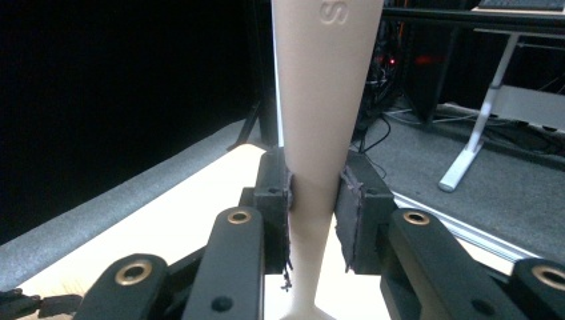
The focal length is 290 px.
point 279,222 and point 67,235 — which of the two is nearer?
point 279,222

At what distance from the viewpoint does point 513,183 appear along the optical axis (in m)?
1.297

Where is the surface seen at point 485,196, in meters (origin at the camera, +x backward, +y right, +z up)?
(-1.249, 0.890, -0.157)

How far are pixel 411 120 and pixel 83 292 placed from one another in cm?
183.2

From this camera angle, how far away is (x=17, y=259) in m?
1.177

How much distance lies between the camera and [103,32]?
1.049 meters

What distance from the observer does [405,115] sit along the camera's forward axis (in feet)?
6.128

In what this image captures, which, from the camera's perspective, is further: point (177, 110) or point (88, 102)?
point (177, 110)

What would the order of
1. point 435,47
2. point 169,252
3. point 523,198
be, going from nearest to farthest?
point 169,252, point 523,198, point 435,47

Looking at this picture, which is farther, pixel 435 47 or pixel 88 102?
pixel 435 47

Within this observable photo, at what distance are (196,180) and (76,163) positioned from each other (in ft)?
2.968

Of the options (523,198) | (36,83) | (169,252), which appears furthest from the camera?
(523,198)

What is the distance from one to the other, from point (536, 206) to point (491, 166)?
275 mm

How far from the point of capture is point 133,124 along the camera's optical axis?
127.7 cm

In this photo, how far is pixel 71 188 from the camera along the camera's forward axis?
122.8 centimetres

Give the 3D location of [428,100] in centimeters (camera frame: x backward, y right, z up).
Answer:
(-166.6, 85.2, 34.7)

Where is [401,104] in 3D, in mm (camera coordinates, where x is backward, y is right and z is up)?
(-1987, 830, 386)

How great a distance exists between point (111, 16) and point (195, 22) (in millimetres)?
331

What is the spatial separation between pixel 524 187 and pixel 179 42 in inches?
64.80

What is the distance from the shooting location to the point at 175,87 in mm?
1328

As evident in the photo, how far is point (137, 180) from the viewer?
4.989 feet

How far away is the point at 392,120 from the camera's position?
1.837 meters

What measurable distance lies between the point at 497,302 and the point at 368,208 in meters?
0.033
